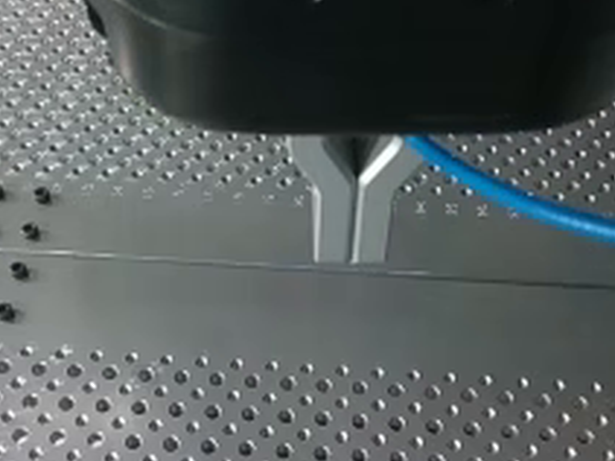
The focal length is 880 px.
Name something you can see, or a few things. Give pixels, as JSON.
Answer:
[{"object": "cable", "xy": [590, 223]}]

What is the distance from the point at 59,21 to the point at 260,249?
273 mm

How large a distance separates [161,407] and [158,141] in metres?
0.202

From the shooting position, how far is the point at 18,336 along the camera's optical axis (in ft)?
1.657

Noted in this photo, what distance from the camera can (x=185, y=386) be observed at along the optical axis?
490 millimetres

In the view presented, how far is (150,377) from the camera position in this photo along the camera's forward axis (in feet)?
1.615

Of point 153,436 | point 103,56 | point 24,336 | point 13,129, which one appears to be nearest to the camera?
point 153,436

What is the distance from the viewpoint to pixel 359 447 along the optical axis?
0.472 m

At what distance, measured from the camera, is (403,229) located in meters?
0.566

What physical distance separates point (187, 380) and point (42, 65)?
0.291 meters

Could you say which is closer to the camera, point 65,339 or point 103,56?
point 65,339

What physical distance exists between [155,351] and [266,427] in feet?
0.258

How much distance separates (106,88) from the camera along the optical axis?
0.637m

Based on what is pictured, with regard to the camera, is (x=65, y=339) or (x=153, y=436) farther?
(x=65, y=339)

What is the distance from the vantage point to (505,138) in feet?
2.030

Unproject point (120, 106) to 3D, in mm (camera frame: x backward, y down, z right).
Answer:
(-626, -88, -133)

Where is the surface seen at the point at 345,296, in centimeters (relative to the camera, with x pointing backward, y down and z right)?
(-53.2, 3.9, 2.3)

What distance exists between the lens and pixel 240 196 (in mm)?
578
